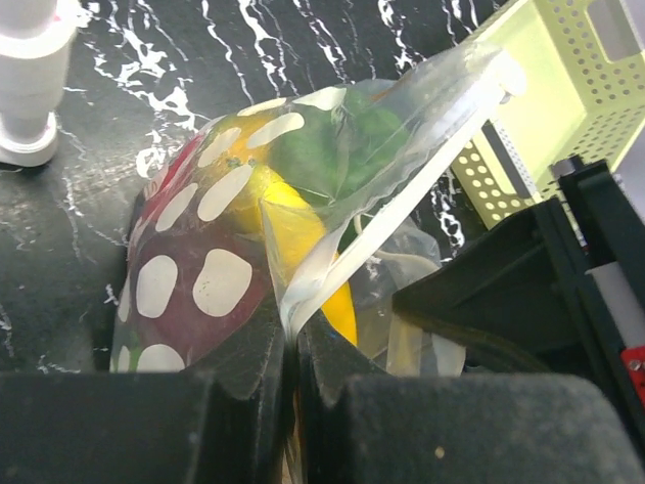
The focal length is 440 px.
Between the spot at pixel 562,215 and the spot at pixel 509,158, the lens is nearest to the spot at pixel 562,215.
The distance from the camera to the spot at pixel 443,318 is 0.186 m.
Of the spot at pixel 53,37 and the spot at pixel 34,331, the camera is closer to the spot at pixel 53,37.
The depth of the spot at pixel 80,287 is 0.286 m.
